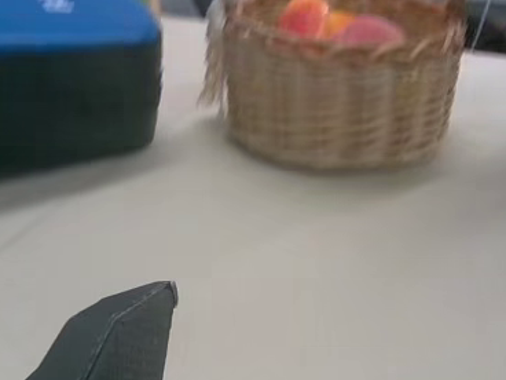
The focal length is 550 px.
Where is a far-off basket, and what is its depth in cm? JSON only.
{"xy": [310, 103], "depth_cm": 38.7}
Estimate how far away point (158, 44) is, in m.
0.393
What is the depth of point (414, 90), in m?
0.385
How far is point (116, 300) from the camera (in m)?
0.083
